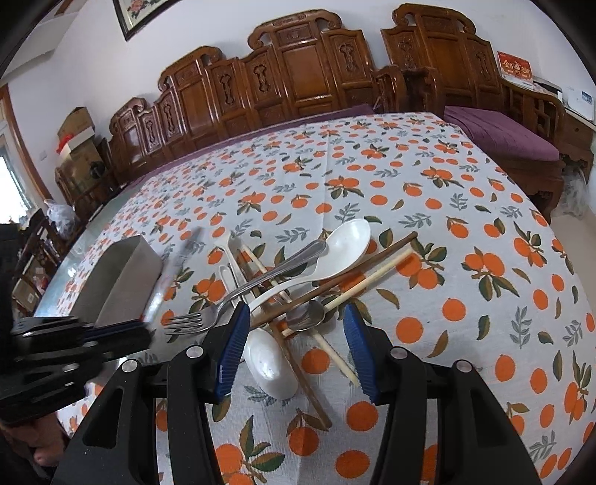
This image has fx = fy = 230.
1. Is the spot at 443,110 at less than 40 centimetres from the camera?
No
